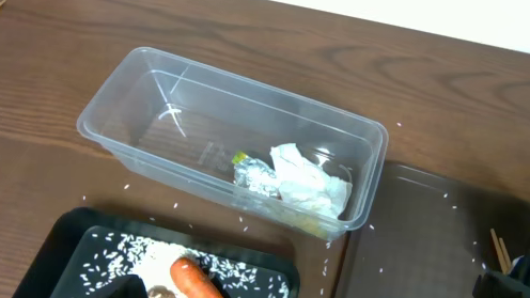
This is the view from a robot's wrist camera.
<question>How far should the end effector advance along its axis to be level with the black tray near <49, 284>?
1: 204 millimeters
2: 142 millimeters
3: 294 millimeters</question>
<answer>1</answer>
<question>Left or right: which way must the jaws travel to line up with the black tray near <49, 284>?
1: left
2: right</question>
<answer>1</answer>
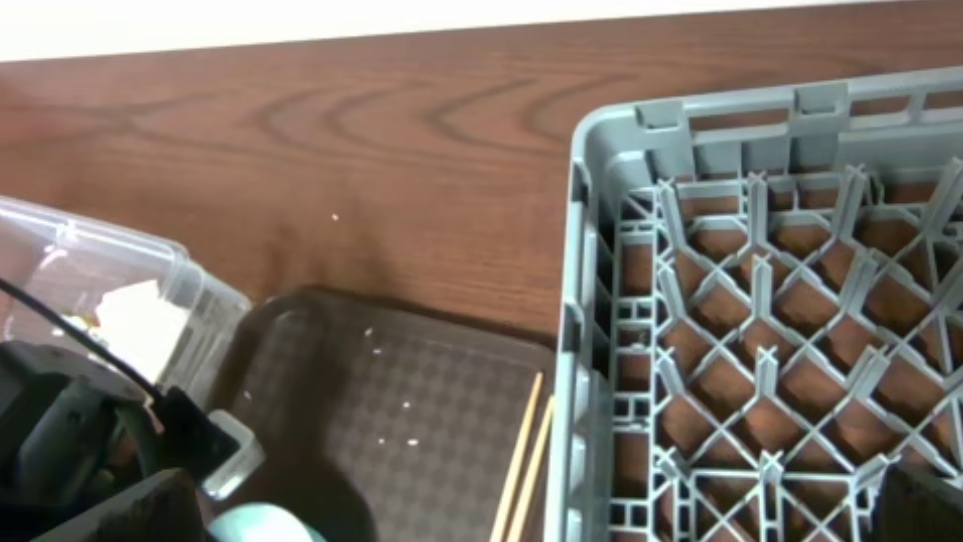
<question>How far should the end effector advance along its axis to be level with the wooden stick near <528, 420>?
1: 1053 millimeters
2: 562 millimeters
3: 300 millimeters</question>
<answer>3</answer>
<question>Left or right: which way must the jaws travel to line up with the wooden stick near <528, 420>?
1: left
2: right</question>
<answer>1</answer>
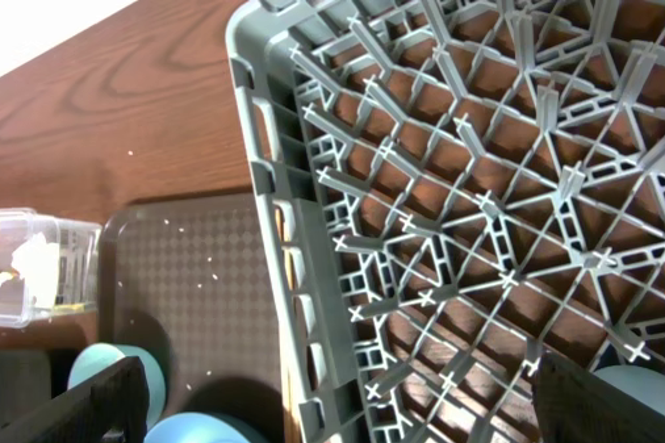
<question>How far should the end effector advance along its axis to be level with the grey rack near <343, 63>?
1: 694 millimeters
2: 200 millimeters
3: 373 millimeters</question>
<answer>3</answer>
